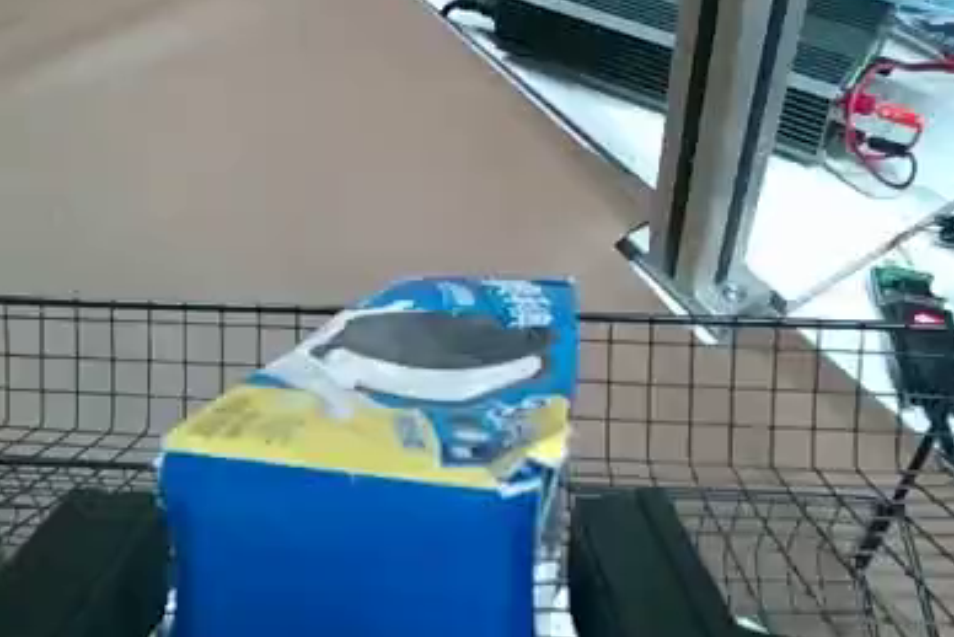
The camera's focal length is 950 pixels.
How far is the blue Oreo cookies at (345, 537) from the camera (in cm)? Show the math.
True span ≈ 5.2 cm
Edge pixels: (172, 535), (540, 541)
Span in the image = sqrt((540 - 172)^2 + (541 - 535)^2) = 368 px
Depth = focal length * true span / span in the image = 950 * 5.2 / 368 = 13.4 cm
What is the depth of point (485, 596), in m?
0.13
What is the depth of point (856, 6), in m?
0.62
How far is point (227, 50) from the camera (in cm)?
71.8
